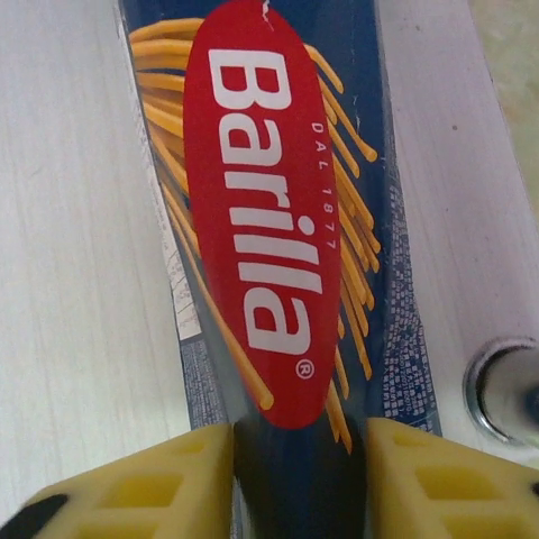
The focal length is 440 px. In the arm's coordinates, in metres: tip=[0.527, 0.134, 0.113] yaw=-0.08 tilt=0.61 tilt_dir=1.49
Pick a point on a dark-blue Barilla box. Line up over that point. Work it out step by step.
Dark-blue Barilla box: pixel (265, 225)
Going straight down, the gripper lands at: (298, 441)
Error right in the picture: about -0.005 m
Error up in the picture: about 0.043 m
Picture right, in the arm's axes = (cos(yaw), sin(yaw)) = (cos(-0.08), sin(-0.08)) = (0.997, -0.080)
Picture up, in the arm's axes = (-sin(yaw), cos(yaw)) = (0.080, 0.997)
Move = error right * picture right + error up * picture up = -0.005 * (0.997, -0.080) + 0.043 * (0.080, 0.997) = (-0.002, 0.043) m
Goal = tip + move = (0.527, 0.134) + (-0.002, 0.043) = (0.525, 0.177) m
Distance to move = sqrt((-0.002)^2 + 0.043^2) = 0.043 m
Lined up before moving (within 0.02 m)? 0.043 >= 0.02, so no
